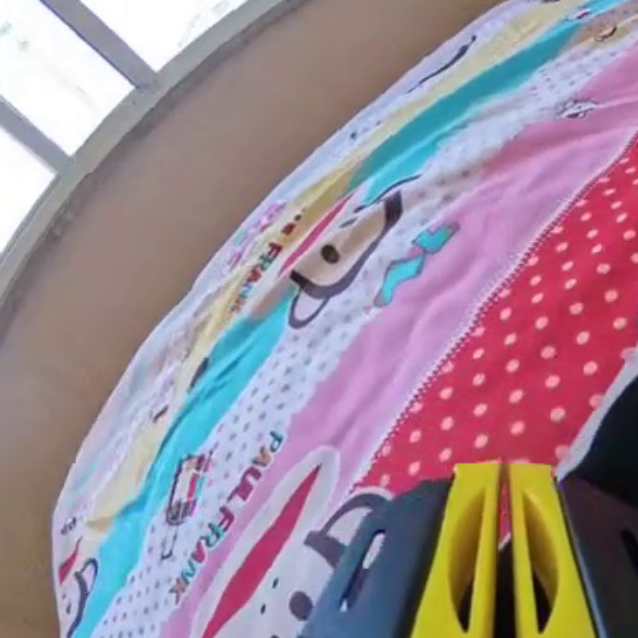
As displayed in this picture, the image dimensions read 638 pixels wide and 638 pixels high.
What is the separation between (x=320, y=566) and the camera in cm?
25.5

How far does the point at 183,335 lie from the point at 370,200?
1.084 feet

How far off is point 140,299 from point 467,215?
1.020 meters

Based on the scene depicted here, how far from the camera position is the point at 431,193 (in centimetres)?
44.0

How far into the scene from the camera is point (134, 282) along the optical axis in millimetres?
1209

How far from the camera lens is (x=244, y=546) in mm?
329

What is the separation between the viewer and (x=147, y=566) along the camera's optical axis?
0.420 meters

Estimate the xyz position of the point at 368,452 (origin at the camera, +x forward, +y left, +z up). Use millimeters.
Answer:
(285, -29, -83)

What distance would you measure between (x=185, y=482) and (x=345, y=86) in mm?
1173

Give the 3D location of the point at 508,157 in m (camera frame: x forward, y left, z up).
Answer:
(0.405, -0.160, 0.157)

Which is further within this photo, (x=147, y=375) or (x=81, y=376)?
(x=81, y=376)

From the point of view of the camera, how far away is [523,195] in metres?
0.350

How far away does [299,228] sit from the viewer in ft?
1.968

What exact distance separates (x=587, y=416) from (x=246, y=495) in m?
0.277

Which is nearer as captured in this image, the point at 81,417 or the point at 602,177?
the point at 602,177

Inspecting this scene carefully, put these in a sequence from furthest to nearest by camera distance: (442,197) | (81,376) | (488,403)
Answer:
1. (81,376)
2. (442,197)
3. (488,403)

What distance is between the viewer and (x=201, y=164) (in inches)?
47.63

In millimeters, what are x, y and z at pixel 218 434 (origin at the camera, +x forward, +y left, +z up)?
(455, 102, -106)

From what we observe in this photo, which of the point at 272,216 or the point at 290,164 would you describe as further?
the point at 290,164

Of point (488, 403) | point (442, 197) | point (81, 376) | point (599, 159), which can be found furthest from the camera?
point (81, 376)

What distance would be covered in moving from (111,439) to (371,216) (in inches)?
20.52

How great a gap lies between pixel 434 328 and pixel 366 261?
0.148m

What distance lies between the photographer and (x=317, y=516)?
28.7 centimetres
